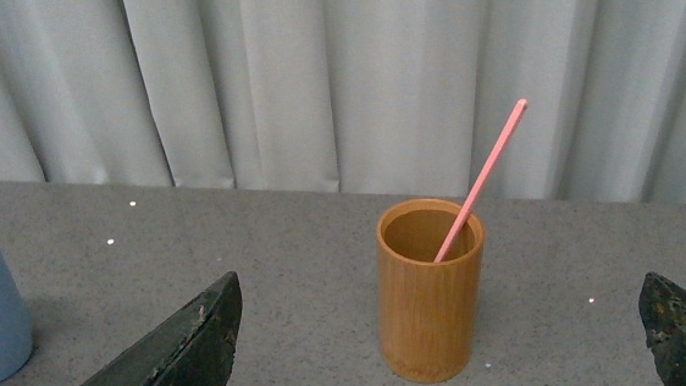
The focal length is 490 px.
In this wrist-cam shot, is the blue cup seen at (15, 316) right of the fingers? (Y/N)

N

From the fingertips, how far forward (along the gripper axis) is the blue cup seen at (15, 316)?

208 mm

